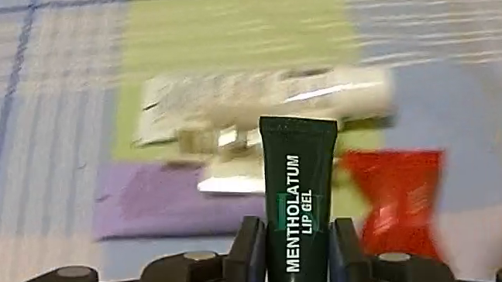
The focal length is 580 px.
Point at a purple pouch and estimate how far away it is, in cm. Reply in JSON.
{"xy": [142, 199], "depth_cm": 28.2}
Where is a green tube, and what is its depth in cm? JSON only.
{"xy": [297, 146], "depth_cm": 17.6}
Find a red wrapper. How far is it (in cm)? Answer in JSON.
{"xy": [397, 182], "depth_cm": 26.4}
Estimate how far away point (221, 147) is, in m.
0.270
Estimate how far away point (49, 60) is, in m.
0.354
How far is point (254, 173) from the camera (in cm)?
26.7
